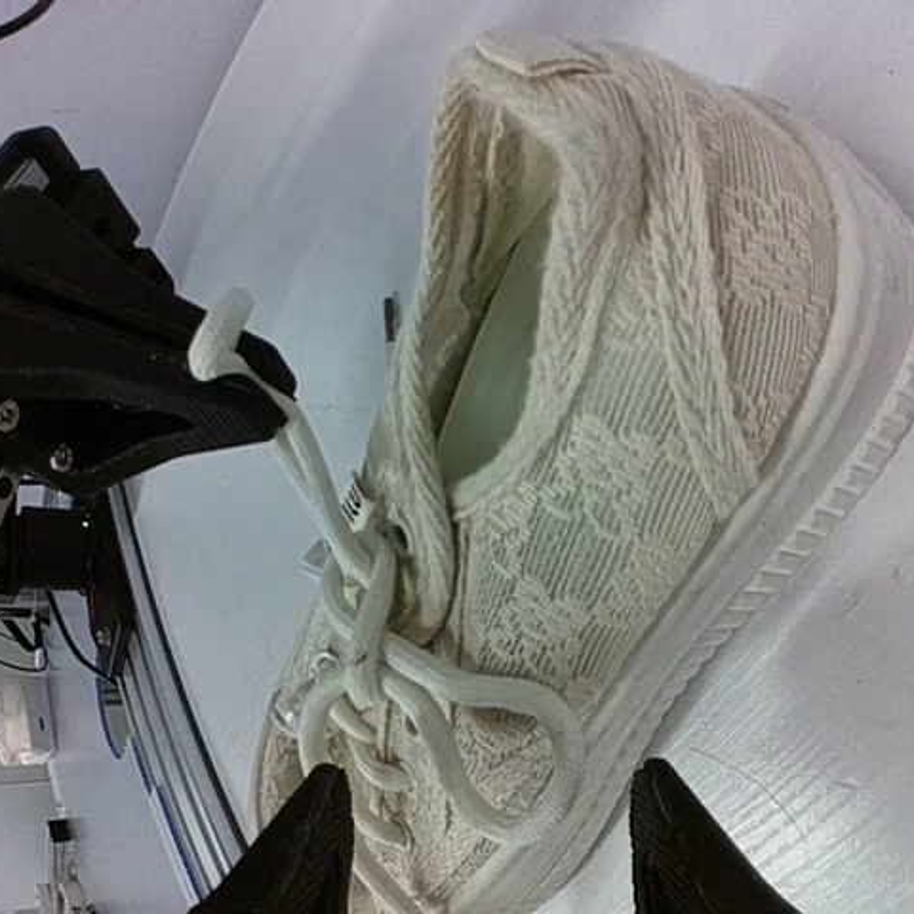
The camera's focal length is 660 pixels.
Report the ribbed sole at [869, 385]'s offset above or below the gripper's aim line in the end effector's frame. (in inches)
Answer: 2.3 inches up
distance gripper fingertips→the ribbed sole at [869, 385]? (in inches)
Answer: 3.3 inches
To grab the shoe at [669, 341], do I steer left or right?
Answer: Right
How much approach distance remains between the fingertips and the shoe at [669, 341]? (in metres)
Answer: 0.012 metres
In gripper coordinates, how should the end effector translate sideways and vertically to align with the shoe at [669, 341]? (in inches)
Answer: 0.7 inches right / 2.6 inches up
